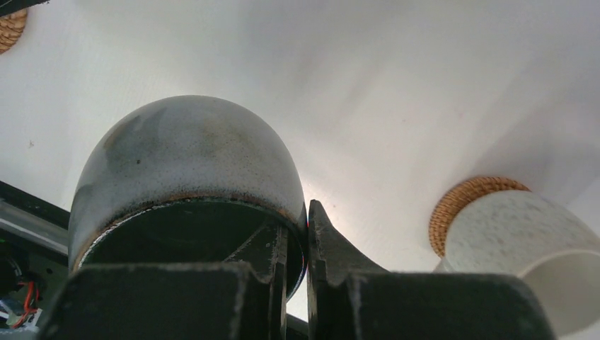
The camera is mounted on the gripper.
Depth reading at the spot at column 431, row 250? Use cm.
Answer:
Approximately 29.5 centimeters.
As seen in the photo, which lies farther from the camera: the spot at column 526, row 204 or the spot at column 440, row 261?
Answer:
The spot at column 440, row 261.
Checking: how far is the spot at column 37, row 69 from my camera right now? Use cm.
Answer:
Depth: 23.7 centimeters.
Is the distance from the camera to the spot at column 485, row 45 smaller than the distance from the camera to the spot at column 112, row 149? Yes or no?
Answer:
No
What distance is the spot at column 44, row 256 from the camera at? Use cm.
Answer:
Roughly 29.0 centimeters.
